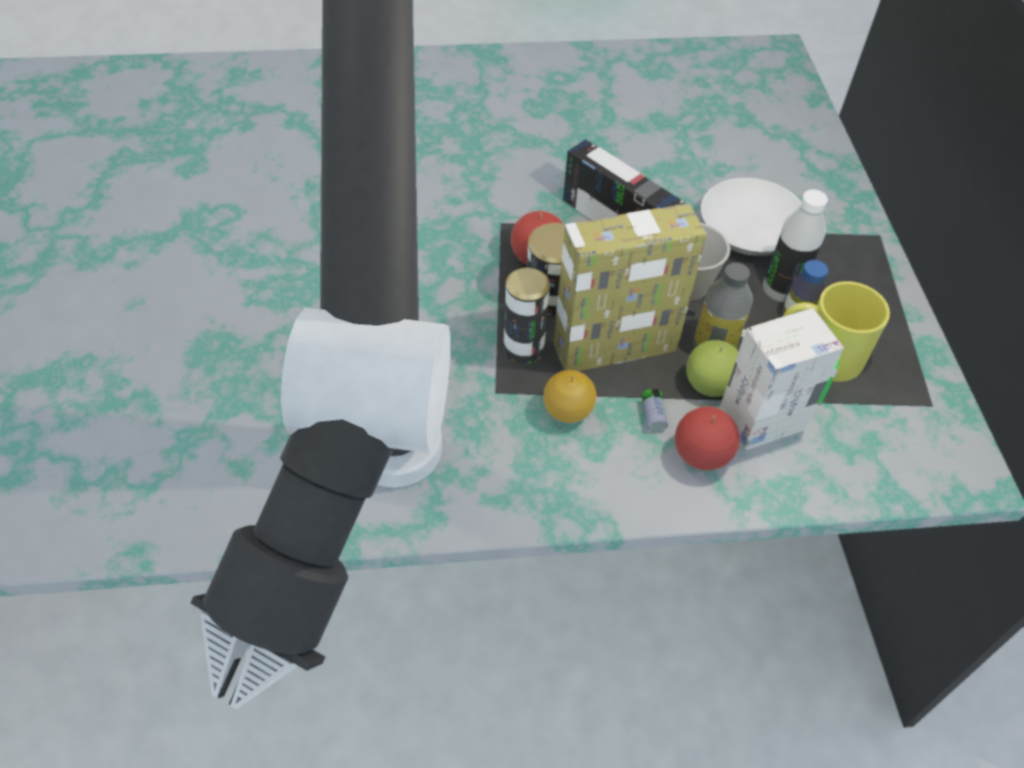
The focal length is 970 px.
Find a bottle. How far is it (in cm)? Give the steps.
Pixel: (796, 245)
Edges: (778, 238), (817, 252)
Span in the image = sqrt((817 - 778)^2 + (252 - 238)^2) = 41 px
True span ≈ 5.5 cm
Distance = focal length * true span / span in the image = 970 * 5.5 / 41 = 130.1 cm
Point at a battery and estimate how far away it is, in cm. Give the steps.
Pixel: (654, 410)
Edges: (650, 389), (658, 431)
Span in the image = sqrt((658 - 650)^2 + (431 - 389)^2) = 43 px
True span ≈ 5.5 cm
Distance = focal length * true span / span in the image = 970 * 5.5 / 43 = 124.1 cm
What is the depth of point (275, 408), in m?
1.226
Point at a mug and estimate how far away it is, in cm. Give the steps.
Pixel: (854, 315)
Edges: (822, 293), (869, 355)
Span in the image = sqrt((869 - 822)^2 + (355 - 293)^2) = 78 px
True span ≈ 10.0 cm
Distance = focal length * true span / span in the image = 970 * 10.0 / 78 = 124.4 cm
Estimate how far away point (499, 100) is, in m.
1.624
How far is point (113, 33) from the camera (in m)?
3.097
